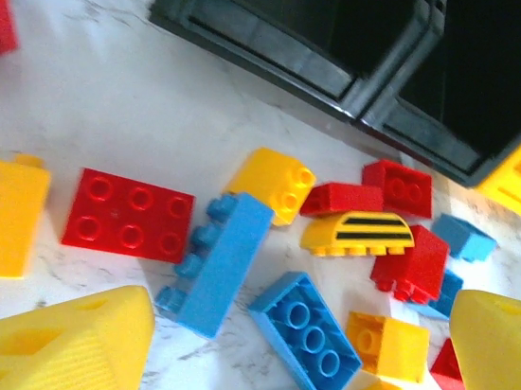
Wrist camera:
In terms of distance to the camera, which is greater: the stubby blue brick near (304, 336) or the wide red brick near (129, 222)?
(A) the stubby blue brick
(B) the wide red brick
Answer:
A
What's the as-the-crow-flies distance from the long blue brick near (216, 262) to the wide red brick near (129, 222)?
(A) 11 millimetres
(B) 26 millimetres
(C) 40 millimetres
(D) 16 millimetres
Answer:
C
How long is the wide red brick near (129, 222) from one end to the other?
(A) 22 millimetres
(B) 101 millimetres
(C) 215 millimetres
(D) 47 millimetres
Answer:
D
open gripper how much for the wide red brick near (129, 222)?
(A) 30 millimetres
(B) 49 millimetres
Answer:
A
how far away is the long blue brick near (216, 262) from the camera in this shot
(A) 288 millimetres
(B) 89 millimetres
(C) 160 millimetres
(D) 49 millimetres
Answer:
C
